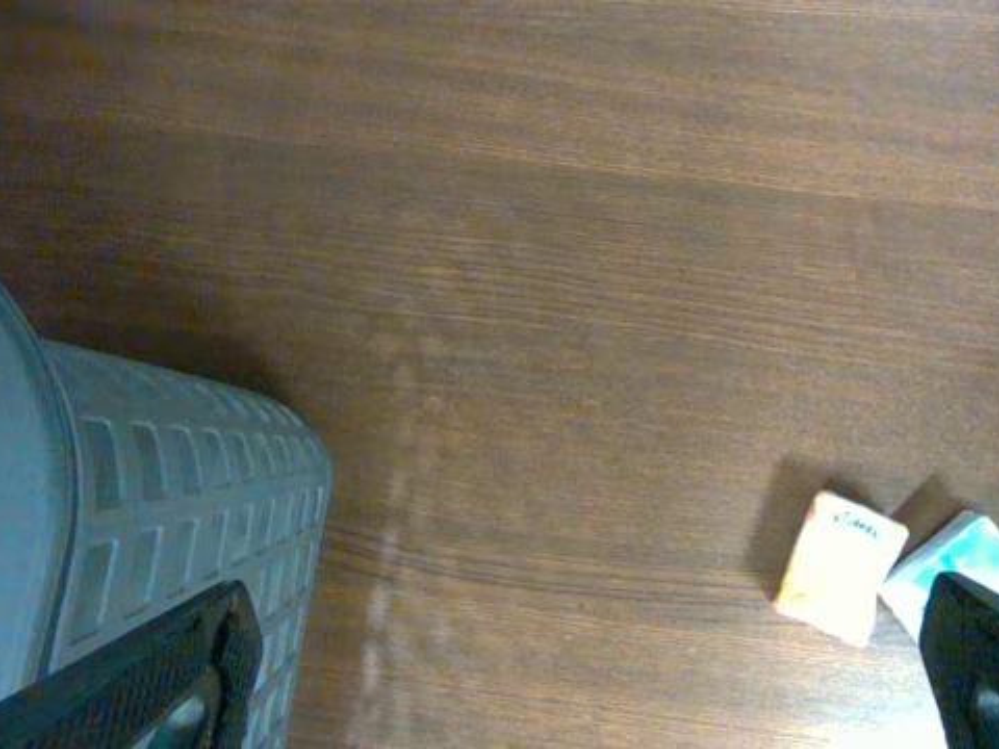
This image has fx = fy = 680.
- Estimate the straight-line distance from the gripper tips to the grey basket at (150, 471).
(A) 41 centimetres
(B) 20 centimetres
- (B)
